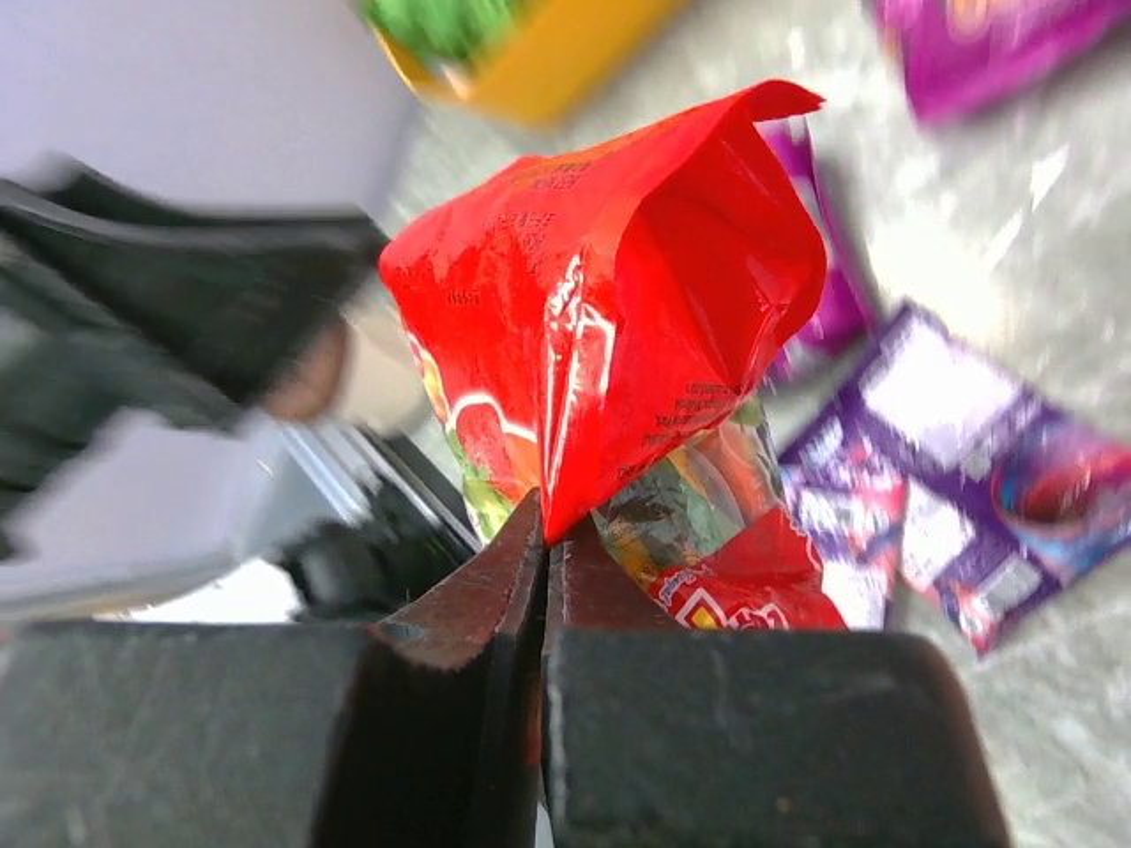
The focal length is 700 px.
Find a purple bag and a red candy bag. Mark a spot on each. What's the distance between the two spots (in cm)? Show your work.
Purple bag: at (967, 53), depth: about 36.3 cm
Red candy bag: at (607, 295), depth: about 10.4 cm
Offset across the image: about 26.7 cm
Depth offset = 36.3 - 10.4 = 25.9 cm
Total distance = sqrt(offset across the image^2 + depth offset^2) = sqrt(26.7^2 + 25.9^2) = 37.2 cm
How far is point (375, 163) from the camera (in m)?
0.699
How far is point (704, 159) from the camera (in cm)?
11.7
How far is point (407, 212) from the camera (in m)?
0.693
